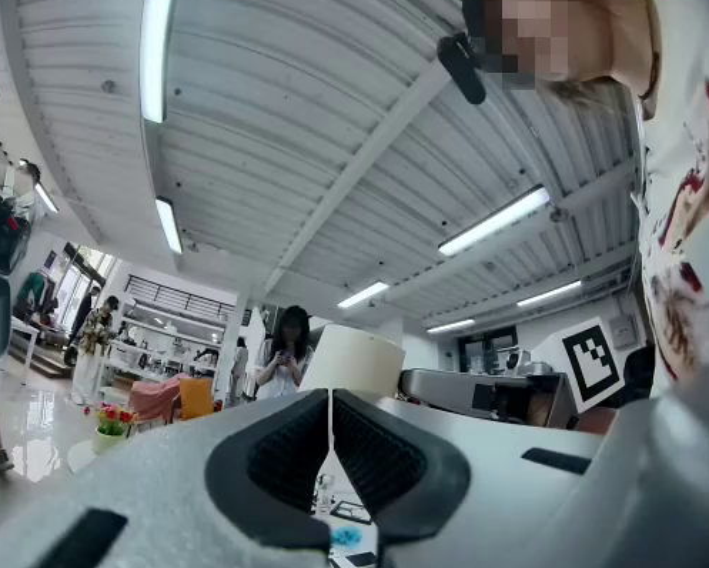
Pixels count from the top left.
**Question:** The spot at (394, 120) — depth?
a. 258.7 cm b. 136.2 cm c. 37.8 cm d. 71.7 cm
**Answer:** b. 136.2 cm

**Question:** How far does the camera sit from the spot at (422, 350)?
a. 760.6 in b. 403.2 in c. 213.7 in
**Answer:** c. 213.7 in

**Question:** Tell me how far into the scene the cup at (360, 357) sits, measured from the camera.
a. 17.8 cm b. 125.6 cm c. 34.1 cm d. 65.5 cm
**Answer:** a. 17.8 cm

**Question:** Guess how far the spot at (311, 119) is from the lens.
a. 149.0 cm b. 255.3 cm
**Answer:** a. 149.0 cm

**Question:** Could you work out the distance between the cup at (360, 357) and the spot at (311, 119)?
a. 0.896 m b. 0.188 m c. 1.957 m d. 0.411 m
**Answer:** c. 1.957 m

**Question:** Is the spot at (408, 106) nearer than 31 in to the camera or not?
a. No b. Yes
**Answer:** a. No

